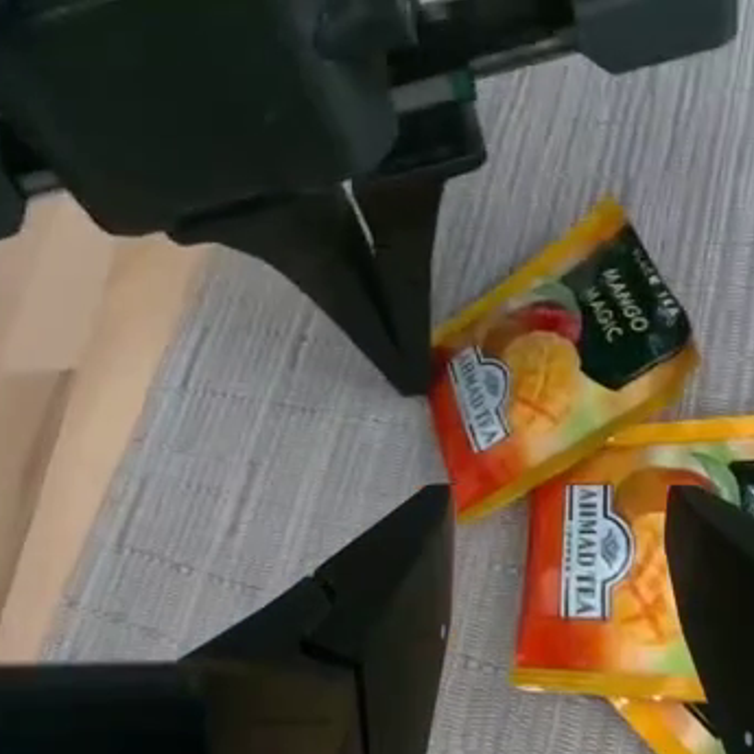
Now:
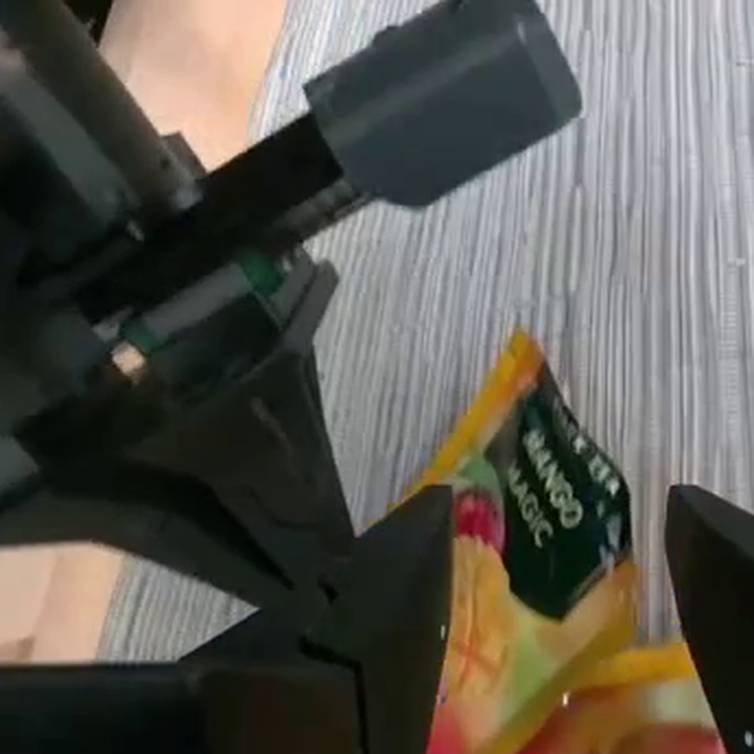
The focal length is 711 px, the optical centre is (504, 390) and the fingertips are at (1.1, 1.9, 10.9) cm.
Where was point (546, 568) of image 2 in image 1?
[611, 356]
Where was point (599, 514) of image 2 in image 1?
[663, 325]
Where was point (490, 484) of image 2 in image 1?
[566, 300]
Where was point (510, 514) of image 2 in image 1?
[586, 320]
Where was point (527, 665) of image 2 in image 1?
[582, 417]
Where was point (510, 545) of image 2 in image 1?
[584, 339]
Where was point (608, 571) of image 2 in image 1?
[660, 364]
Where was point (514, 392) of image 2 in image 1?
[597, 239]
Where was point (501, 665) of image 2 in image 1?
[564, 414]
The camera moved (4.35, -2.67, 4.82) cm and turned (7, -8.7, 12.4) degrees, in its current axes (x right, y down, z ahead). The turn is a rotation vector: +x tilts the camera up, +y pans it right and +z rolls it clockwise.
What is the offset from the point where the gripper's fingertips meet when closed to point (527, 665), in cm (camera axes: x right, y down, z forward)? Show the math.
In image 1: (582, 417)
Lens distortion: small
Without the rotation = (582, 417) rotated by (-7, 8.7, -12.4) degrees = (709, 476)
Disparity in y = 476 - 665 = -189 px
Pixels from centre = 476 - 390 = 86 px
Depth = (focal length * move down - pixels from centre * move ahead) / disparity = (711 * (-2.67) - 86 * 4.82) / (-189) = (-1898.37 - 414.52) / (-189) = -2312.89 / (-189) = 12.2 cm
Right of the camera = (x - centre x) * depth / focal length = (527 - 504) * 12.2 / 711 = 0.4 cm
Down from the camera = (y - centre y) * depth / focal length = (665 - 390) * 12.2 / 711 = 4.7 cm
From the fingertips = (right, down, depth) - fingertips = (0.4, 4.7, 12.2) - (1.1, 1.9, 10.9) = (-0.7, 2.8, 1.3) cm
Between the fingers? no
